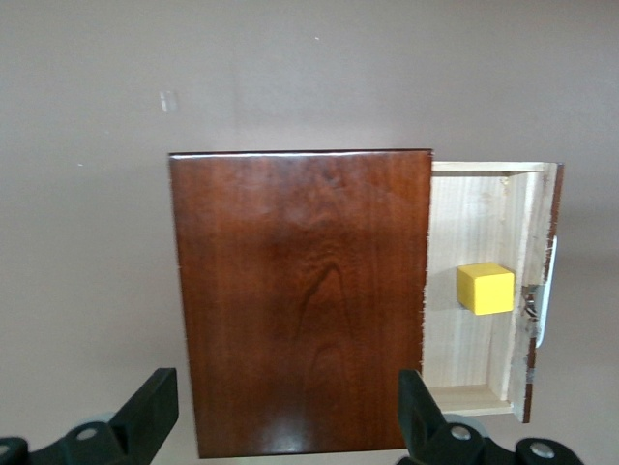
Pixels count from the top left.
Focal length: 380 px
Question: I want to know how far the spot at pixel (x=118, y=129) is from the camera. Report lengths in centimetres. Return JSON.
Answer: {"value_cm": 54.7}

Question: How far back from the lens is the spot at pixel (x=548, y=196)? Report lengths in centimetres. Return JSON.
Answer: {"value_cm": 41.8}

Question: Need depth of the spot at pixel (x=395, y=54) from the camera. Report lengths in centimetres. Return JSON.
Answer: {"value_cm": 53.9}

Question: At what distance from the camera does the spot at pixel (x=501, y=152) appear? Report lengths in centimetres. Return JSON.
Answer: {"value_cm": 57.5}

